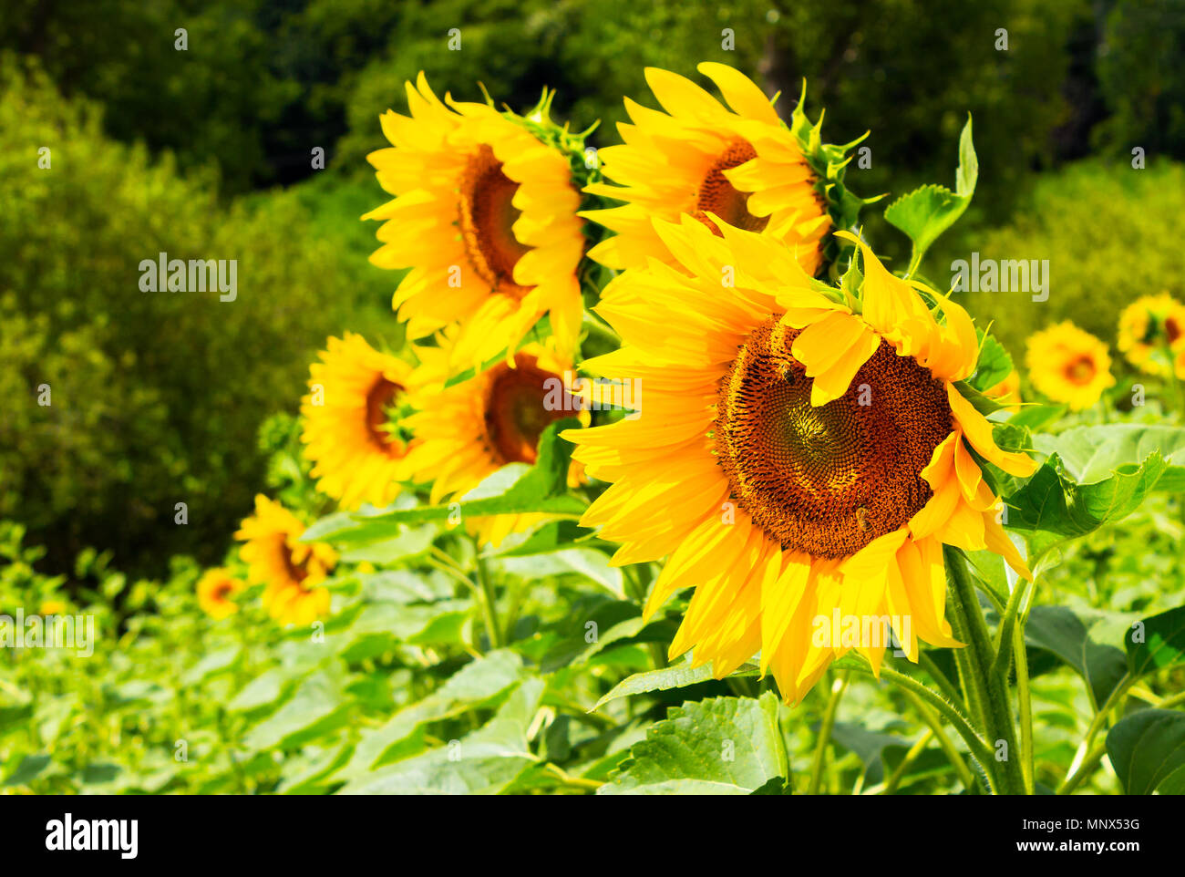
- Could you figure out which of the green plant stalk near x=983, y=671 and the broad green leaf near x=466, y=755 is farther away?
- The broad green leaf
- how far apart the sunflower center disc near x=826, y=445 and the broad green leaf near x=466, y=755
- About 42.4 centimeters
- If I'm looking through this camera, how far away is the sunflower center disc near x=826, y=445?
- About 93.7 centimeters
